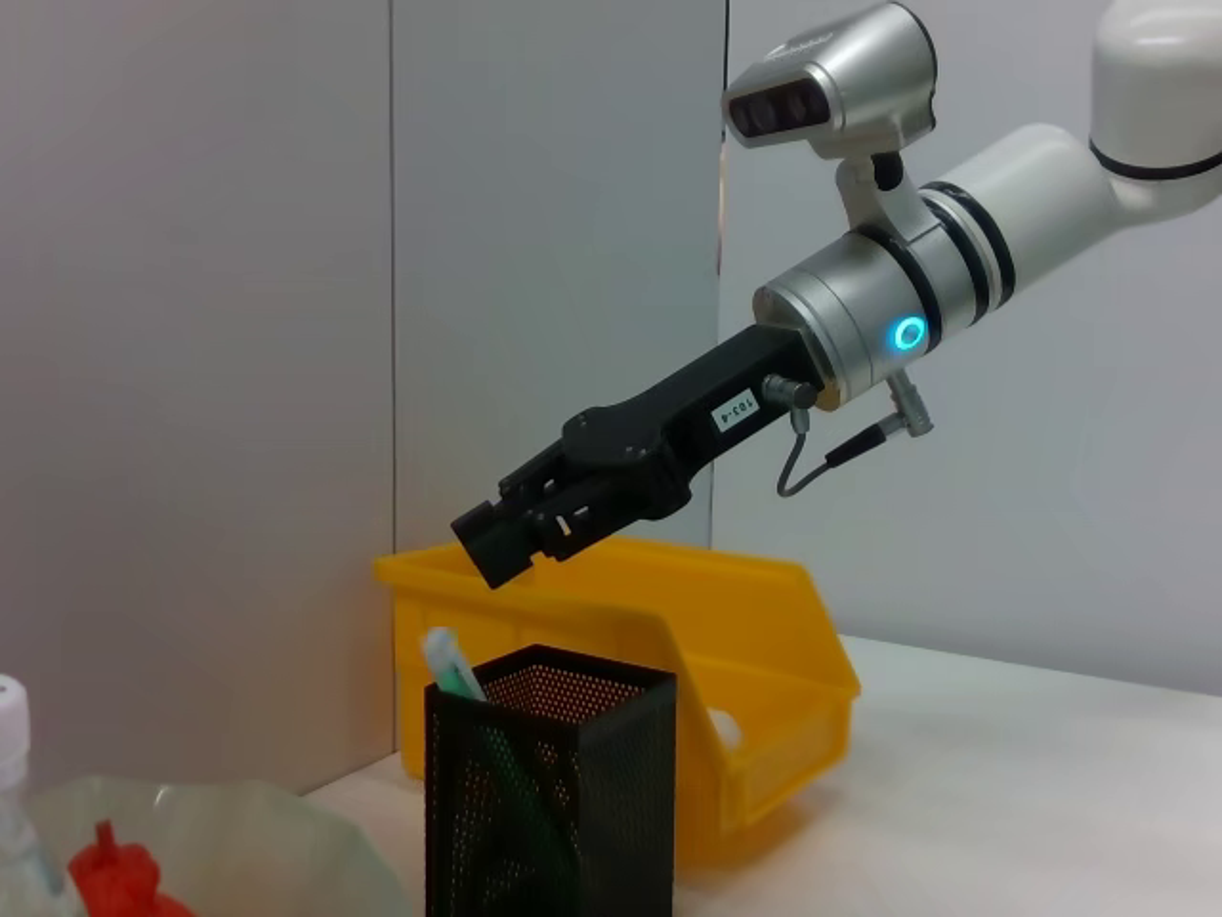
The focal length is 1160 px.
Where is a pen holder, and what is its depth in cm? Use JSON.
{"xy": [554, 803], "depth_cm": 41.1}
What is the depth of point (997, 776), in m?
0.651
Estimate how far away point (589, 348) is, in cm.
80.4
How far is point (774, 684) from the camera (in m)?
0.619
